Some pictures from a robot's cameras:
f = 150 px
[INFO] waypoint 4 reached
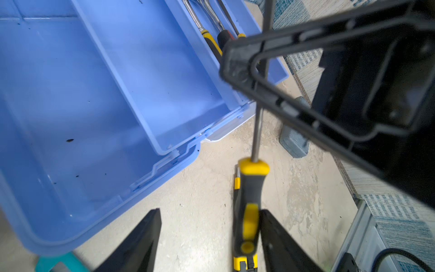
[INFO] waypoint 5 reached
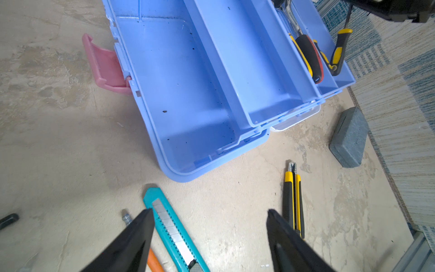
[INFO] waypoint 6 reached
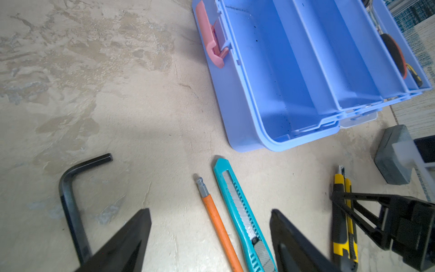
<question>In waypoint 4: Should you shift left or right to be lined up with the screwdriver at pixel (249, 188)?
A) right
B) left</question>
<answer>A</answer>
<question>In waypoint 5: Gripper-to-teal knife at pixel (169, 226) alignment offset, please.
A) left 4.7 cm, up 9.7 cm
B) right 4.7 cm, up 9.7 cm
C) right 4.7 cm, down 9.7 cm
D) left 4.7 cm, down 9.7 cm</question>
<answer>D</answer>
